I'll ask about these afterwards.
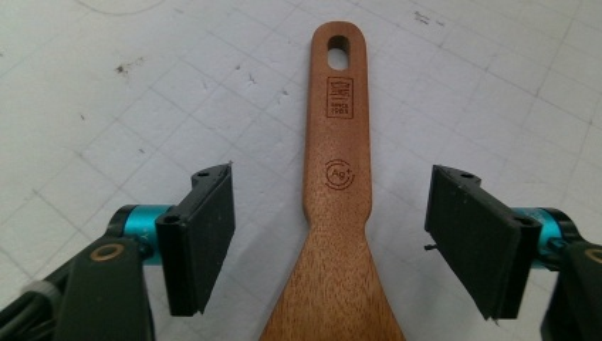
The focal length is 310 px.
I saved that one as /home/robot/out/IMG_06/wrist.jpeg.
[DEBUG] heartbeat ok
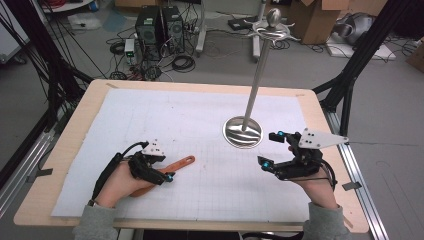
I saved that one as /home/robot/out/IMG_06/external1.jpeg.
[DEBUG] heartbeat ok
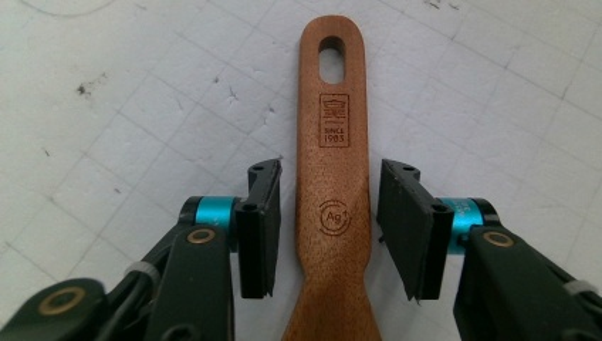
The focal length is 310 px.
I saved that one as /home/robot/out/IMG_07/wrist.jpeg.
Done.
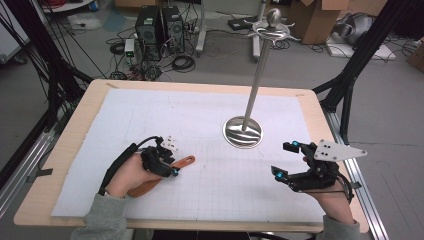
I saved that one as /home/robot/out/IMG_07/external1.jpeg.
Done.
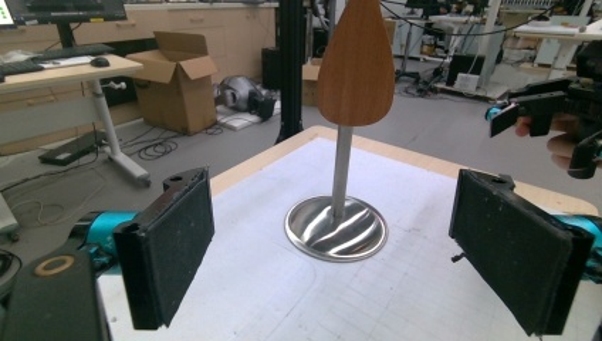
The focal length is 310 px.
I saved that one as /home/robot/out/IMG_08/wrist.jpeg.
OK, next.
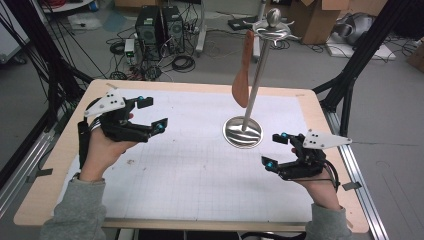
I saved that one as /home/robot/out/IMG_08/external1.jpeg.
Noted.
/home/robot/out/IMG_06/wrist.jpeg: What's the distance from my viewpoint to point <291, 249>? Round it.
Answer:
The depth is 11 cm.
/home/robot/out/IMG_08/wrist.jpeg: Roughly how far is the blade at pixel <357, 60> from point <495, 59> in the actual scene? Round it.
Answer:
Approximately 390 cm.
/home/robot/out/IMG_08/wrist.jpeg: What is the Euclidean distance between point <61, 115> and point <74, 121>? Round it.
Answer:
About 7 cm.
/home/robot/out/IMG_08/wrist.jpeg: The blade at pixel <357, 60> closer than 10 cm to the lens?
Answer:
No.
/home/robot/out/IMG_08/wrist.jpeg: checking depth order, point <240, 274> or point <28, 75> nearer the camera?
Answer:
Point <240, 274> is closer to the camera.
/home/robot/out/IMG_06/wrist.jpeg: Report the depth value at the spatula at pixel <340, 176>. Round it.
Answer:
The spatula at pixel <340, 176> sits about 11 cm away.
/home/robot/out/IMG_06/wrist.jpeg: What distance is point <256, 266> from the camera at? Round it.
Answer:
Point <256, 266> sits about 11 cm away.
